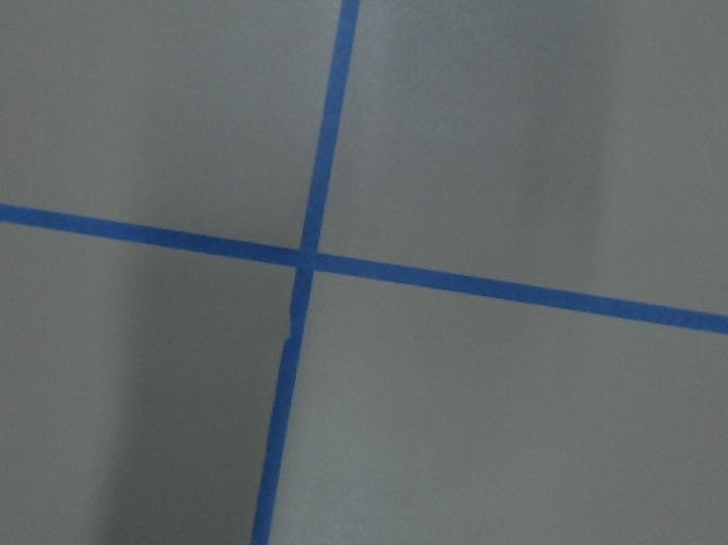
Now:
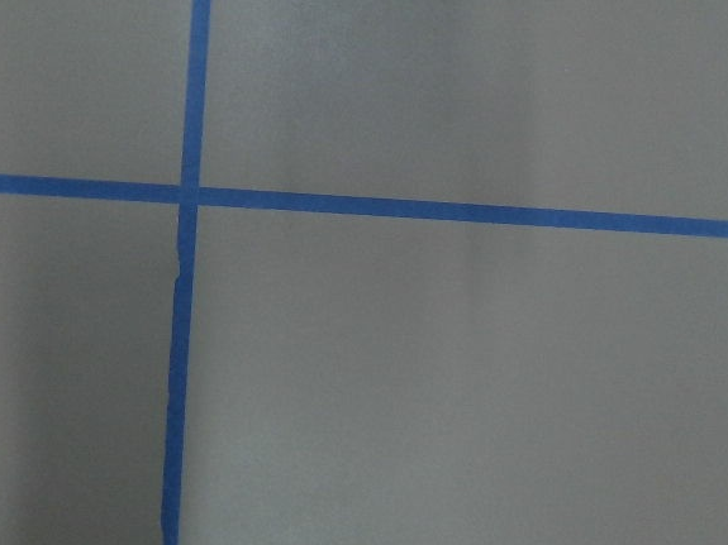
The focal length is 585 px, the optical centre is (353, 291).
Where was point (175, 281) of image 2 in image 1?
[284, 341]
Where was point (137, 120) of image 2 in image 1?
[264, 182]
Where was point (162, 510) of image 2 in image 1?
out of view
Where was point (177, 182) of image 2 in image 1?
[297, 247]
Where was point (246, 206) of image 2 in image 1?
[360, 274]
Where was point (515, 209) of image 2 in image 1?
[634, 301]
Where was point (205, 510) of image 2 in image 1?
out of view
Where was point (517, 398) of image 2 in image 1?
[616, 496]
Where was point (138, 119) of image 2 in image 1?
[265, 181]
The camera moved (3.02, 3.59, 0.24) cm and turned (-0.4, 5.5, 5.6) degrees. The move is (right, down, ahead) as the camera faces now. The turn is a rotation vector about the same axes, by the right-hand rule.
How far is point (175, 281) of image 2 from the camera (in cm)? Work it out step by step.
Same point in image 1: (284, 341)
Lens distortion: small
Corrected for the turn = (284, 341) rotated by (0.4, -5.5, -5.6) degrees = (232, 347)
Parallax in y = 347 − 281 = 66 px
Pixels from centre = 347 − 291 = 56 px
Depth = (focal length × move down − pixels from centre × move ahead) / parallax = (585 × 3.59 − 56 × 0.24) / 66 = (2100.15 − 13.44) / 66 = 2086.71 / 66 = 31.6 cm
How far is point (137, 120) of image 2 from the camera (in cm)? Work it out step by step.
Same point in image 1: (264, 182)
Lens distortion: small
Corrected for the turn = (264, 182) rotated by (0.4, -5.5, -5.6) degrees = (195, 188)
Parallax in y = 188 − 120 = 68 px
Pixels from centre = 188 − 291 = -103 px
Depth = (focal length × move down − pixels from centre × move ahead) / parallax = (585 × 3.59 − (-103) × 0.24) / 68 = (2100.15 − (-24.72)) / 68 = 2124.87 / 68 = 31.2 cm
